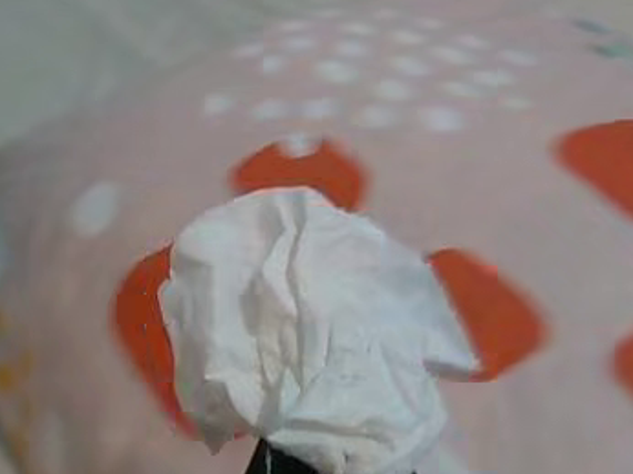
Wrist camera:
If you measured straight from the surface at column 42, row 372 to the surface at column 366, row 324 with a ruler, what would you get?
Around 20.0 centimeters.
If you measured straight from the surface at column 555, row 266 to the surface at column 269, row 53 with a ruler, what would you get?
Around 15.8 centimeters.
If you measured straight from the surface at column 529, row 171 to the surface at column 229, row 10 with a ruler, what would you get?
Around 42.5 centimeters.
What is the depth value of the surface at column 229, row 10?
Around 62.8 centimeters.
What's the distance to the surface at column 249, row 420 from the camera position?
Around 9.3 centimeters.
